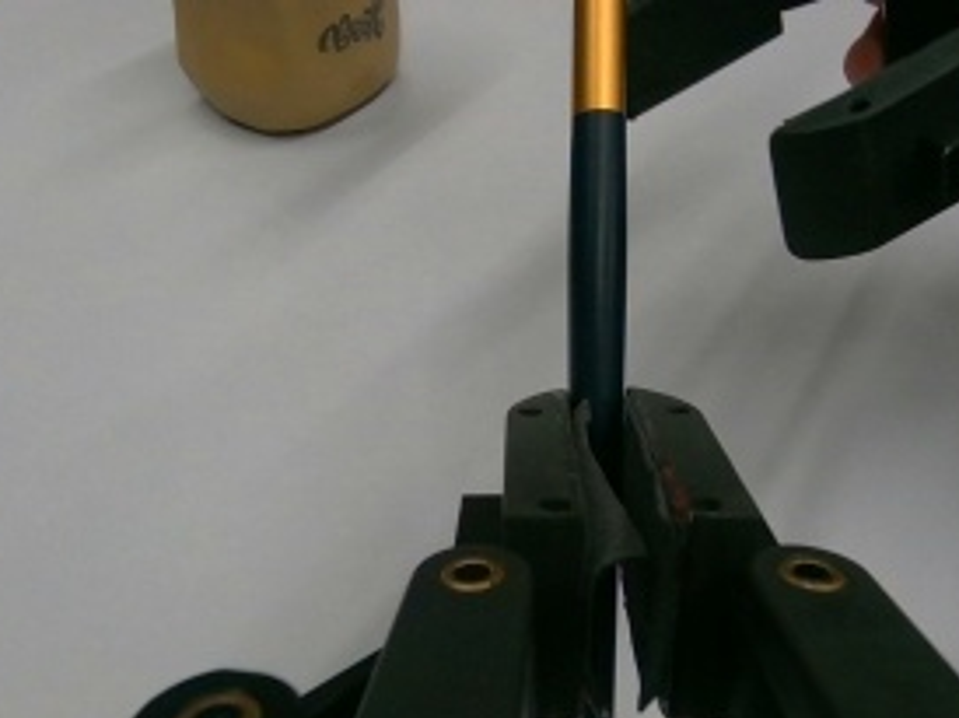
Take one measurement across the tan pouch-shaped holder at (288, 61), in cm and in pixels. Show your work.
Real span ≈ 7.8 cm
Edges: (183, 66), (393, 66)
Span in pixels = 393 − 183 = 210 px
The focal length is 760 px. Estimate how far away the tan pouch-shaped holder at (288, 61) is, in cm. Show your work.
Distance = focal length × real span ÷ span in pixels = 760 × 7.8 ÷ 210 = 28.2 cm
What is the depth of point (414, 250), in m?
0.256
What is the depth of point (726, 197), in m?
0.285
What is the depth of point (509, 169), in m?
0.287
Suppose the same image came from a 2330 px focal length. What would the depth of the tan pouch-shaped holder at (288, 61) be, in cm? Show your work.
Distance = focal length × real span ÷ span in pixels = 2330 × 7.8 ÷ 210 = 86.5 cm
